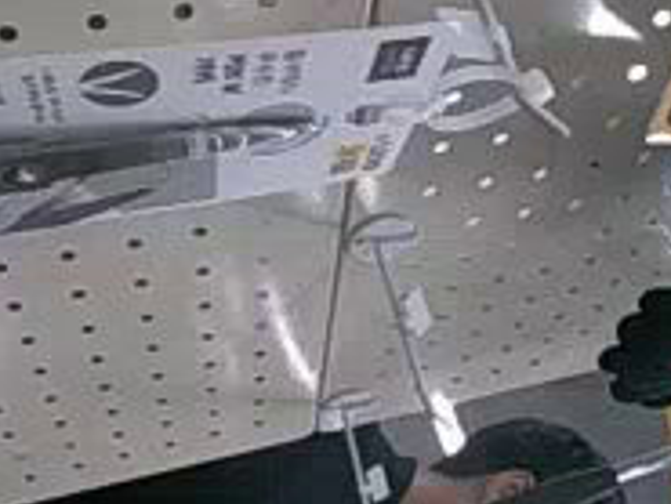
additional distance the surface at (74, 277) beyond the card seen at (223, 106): 16.9 centimeters
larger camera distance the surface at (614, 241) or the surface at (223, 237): the surface at (614, 241)
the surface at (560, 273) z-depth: 47.1 centimeters
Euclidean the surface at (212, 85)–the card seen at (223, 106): 1.0 centimeters
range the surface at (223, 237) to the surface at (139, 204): 14.3 centimeters
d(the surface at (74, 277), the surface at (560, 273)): 27.7 centimeters
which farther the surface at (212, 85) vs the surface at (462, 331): the surface at (462, 331)
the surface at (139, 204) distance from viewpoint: 21.2 centimeters
